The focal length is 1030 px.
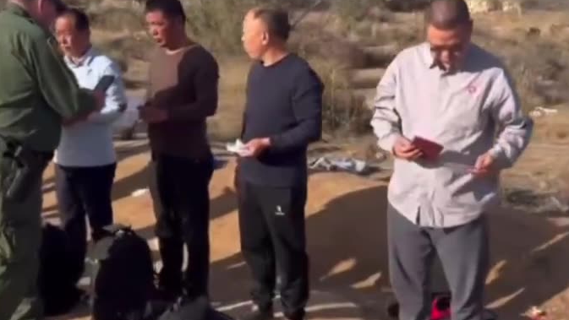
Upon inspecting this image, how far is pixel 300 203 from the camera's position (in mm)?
5408

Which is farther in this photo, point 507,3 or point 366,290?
point 507,3

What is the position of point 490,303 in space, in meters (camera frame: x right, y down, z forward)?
(1.41, 0.99, 7.06)

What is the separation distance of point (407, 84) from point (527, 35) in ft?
68.6

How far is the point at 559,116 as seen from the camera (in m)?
15.7

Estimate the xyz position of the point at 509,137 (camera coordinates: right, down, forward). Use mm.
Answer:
(1010, -102, 4633)

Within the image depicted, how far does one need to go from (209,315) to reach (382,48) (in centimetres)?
1869

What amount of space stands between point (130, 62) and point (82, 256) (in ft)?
48.3

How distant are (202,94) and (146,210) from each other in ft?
11.0

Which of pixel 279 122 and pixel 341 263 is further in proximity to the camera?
pixel 341 263

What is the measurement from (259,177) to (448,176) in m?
1.12

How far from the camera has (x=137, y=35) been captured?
937 inches

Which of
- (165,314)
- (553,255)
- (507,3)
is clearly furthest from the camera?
(507,3)

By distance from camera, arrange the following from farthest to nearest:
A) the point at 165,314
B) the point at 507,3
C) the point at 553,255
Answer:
the point at 507,3 > the point at 553,255 > the point at 165,314

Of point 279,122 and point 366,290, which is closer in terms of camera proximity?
point 279,122

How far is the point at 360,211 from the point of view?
319 inches

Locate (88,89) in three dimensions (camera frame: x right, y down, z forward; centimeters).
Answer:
(-104, -37, 549)

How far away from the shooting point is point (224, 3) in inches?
759

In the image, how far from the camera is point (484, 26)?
93.4 ft

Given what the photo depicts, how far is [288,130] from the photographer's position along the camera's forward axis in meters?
5.26

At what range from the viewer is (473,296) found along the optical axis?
15.7ft

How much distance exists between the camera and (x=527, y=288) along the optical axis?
23.5 ft

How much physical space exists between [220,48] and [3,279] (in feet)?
44.9
